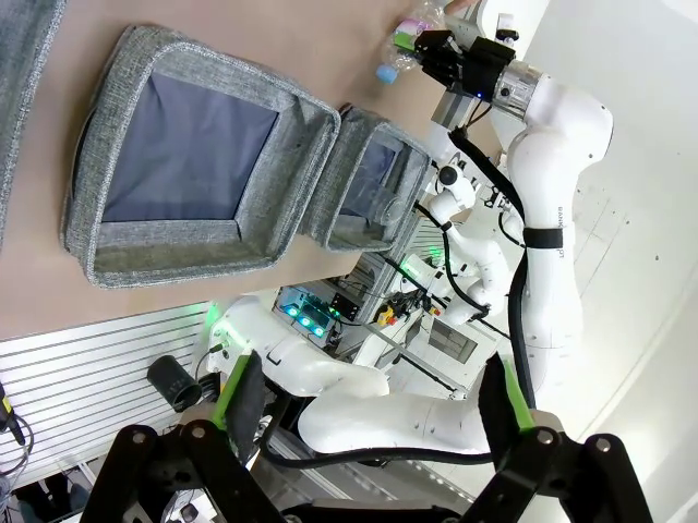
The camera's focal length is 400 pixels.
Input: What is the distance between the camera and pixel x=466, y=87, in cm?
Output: 53.5
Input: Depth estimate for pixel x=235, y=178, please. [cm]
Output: 47.5
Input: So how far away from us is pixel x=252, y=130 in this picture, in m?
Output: 0.450
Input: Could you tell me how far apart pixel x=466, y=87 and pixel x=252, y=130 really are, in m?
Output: 0.318
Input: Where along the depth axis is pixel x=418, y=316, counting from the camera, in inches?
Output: 104.9
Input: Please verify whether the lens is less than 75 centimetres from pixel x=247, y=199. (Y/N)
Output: Y.
